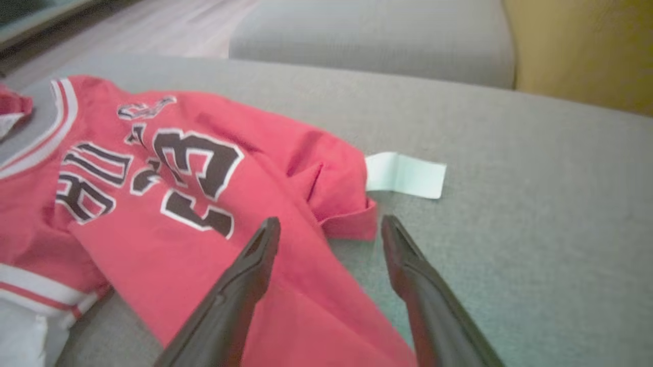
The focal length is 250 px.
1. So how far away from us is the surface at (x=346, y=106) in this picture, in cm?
around 24.9 cm
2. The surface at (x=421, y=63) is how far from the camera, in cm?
around 41.3 cm
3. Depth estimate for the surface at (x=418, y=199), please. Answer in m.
around 0.174 m
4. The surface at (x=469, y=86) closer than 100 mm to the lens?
no
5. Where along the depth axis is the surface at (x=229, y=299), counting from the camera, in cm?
around 7.0 cm
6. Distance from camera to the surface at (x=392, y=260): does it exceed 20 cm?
no
